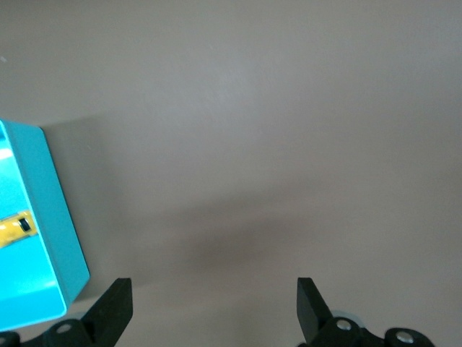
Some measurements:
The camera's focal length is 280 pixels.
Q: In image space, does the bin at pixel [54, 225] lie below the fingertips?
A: no
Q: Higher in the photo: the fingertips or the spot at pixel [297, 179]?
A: the spot at pixel [297, 179]
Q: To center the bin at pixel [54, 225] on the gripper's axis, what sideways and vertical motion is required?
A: left 287 millimeters / down 44 millimeters
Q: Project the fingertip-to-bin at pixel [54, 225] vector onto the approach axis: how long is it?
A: 294 millimeters
